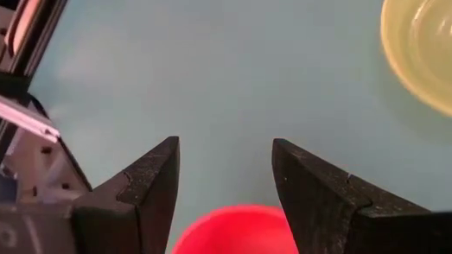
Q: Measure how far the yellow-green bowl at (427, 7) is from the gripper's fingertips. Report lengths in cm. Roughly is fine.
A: 17
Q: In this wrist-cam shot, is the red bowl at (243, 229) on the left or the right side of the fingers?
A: right
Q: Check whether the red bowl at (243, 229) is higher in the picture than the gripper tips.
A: no
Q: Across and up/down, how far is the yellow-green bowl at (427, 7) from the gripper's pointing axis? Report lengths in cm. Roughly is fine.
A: right: 14, up: 5
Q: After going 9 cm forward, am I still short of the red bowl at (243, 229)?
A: no
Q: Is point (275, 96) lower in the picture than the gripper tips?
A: no
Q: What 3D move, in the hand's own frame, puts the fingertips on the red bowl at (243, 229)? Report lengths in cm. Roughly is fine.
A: right: 2, down: 11, forward: 7
